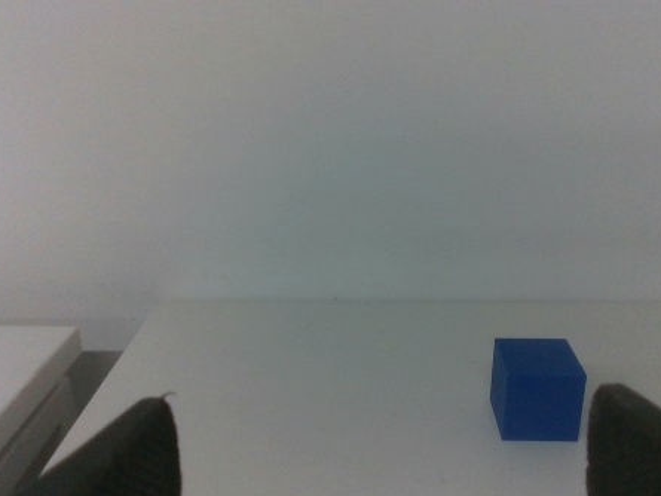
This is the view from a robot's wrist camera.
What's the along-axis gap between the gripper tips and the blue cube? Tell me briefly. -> About 27.7 centimeters, forward only.
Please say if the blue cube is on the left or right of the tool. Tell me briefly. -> Right, judging by the image.
